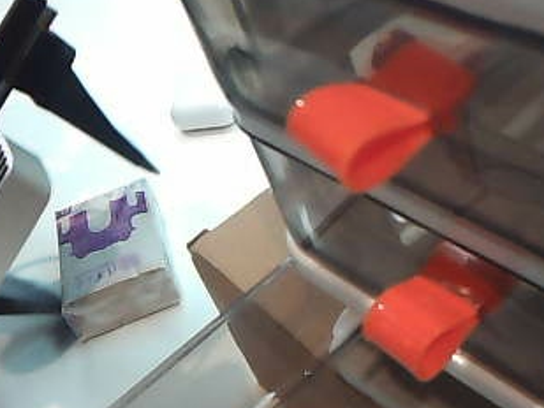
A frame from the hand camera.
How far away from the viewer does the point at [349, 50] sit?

12 cm

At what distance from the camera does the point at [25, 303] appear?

40 cm

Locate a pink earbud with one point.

not in the image

